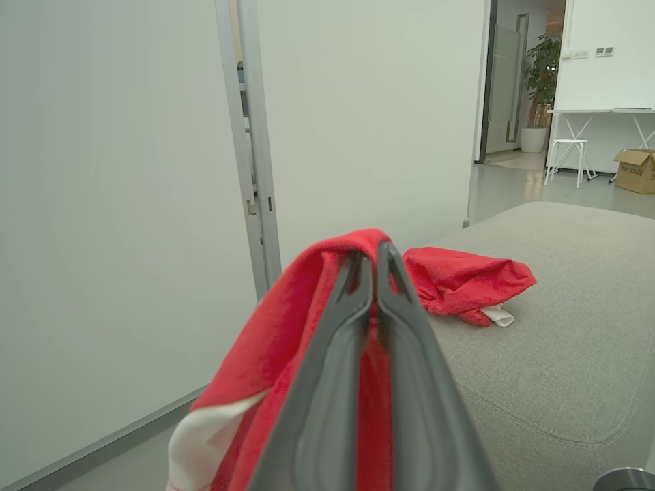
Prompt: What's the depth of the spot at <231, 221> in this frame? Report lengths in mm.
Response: 783 mm

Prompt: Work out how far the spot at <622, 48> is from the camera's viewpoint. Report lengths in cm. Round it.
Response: 248 cm

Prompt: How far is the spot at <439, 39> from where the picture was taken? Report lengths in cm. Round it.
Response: 105 cm

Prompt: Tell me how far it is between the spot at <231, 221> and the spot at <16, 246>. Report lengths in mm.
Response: 360 mm

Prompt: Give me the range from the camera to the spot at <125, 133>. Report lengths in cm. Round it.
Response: 62 cm

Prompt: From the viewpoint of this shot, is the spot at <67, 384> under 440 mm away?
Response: no

